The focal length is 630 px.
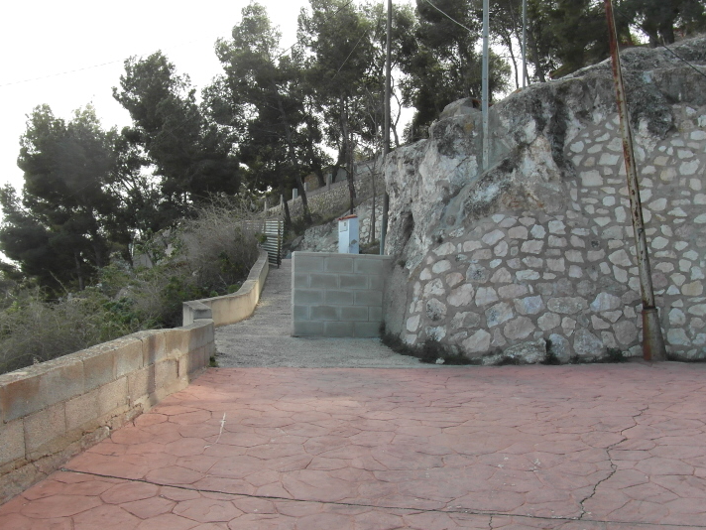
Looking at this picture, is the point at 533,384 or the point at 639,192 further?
the point at 639,192

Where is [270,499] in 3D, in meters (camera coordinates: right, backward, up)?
(-0.47, -3.55, -1.34)

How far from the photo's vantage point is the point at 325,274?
10.6 m

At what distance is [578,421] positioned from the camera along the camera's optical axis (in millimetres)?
4991

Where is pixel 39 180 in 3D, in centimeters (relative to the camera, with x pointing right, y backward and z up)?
(-1445, -2906, 389)

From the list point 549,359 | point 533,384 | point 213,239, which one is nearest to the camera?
point 533,384

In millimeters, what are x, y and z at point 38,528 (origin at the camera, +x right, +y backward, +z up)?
(-1643, -3214, -1374)

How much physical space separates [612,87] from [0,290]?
1195 centimetres

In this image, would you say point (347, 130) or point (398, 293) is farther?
point (347, 130)

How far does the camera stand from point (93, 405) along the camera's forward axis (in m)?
4.42

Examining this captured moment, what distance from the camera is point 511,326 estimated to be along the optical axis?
8.22m

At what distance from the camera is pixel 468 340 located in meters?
8.28

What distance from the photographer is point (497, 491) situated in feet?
11.7

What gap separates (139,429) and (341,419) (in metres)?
1.59

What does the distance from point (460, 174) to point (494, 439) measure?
6.11 meters

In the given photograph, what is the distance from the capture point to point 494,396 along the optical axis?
6000mm

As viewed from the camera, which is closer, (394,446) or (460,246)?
(394,446)

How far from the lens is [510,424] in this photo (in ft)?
16.2

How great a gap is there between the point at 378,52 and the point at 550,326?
2450cm

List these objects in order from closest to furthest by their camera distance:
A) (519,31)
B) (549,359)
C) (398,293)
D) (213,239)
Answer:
(549,359) < (398,293) < (213,239) < (519,31)

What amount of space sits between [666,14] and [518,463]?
19719 mm

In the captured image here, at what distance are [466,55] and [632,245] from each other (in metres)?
23.2

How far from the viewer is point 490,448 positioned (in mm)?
4342
